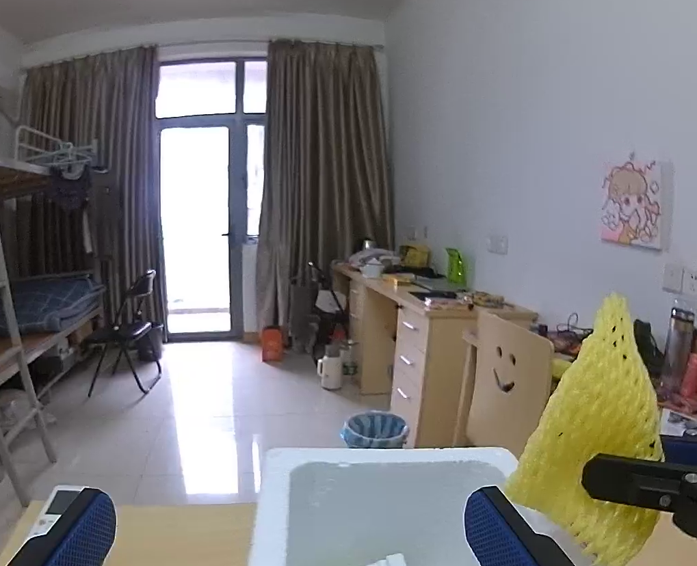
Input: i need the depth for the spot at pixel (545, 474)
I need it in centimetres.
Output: 14 centimeters.
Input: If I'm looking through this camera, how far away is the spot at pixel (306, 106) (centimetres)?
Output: 341 centimeters.
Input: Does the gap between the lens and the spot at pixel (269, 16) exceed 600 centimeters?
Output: No.
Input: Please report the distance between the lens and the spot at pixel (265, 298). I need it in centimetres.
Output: 352 centimeters.
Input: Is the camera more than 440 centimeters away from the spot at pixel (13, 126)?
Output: No.
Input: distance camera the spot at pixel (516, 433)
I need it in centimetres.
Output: 98 centimeters.
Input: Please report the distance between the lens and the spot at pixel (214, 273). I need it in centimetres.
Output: 362 centimeters.
